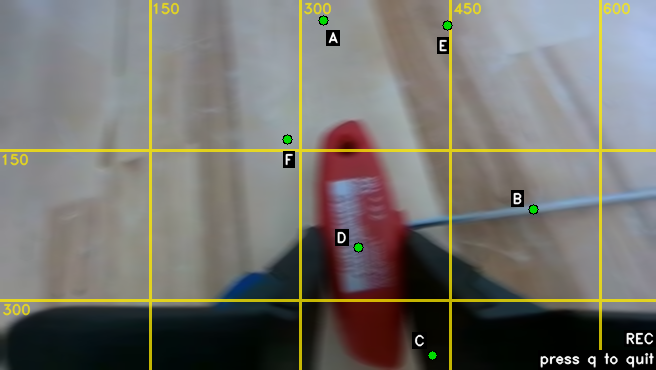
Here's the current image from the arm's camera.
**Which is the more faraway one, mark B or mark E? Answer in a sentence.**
It would be mark E.

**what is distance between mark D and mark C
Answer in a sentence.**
It's about 33 mm.

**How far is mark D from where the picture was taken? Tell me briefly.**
Around 95 mm.

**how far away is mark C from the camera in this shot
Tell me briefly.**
About 76 mm from the camera.

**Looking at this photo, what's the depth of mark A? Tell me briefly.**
148 mm.

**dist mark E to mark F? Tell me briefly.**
Best guess: 82 mm.

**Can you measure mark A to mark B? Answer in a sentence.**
I'd say 115 mm.

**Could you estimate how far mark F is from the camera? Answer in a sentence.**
It's about 131 mm away.

